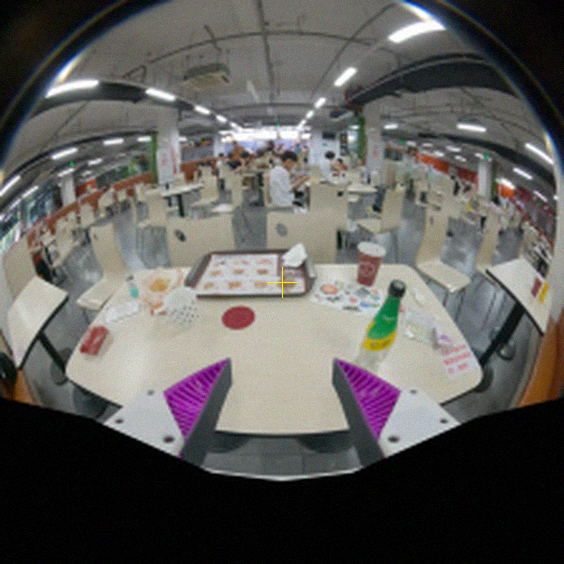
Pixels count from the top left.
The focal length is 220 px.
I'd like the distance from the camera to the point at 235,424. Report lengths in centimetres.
The camera is separated from the point at 235,424 by 33.3 cm.
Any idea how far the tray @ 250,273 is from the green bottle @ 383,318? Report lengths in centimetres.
The Euclidean distance from the tray @ 250,273 to the green bottle @ 383,318 measures 50.8 cm.
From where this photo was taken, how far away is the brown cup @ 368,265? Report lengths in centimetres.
The distance between the lens and the brown cup @ 368,265 is 65.0 cm.
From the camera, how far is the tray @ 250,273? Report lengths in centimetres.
The distance from the camera to the tray @ 250,273 is 75.5 cm.
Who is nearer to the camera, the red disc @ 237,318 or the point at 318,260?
Between the red disc @ 237,318 and the point at 318,260, the one closer to the camera is the red disc @ 237,318.
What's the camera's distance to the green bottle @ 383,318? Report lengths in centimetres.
The depth of the green bottle @ 383,318 is 34.4 cm.
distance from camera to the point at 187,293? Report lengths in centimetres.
The point at 187,293 has a depth from the camera of 56.0 cm.
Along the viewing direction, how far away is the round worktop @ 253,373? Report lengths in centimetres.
The distance from the camera to the round worktop @ 253,373 is 43.3 cm.
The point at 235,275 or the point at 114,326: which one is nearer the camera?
For the point at 235,275 versus the point at 114,326, closer to the camera is the point at 114,326.
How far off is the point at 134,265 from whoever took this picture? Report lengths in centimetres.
The picture puts the point at 134,265 at a depth of 243.0 cm.
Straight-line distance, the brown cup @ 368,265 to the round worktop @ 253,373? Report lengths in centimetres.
Straight-line distance, the brown cup @ 368,265 to the round worktop @ 253,373: 46.5 cm.
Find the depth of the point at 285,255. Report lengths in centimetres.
The distance between the lens and the point at 285,255 is 82.7 cm.
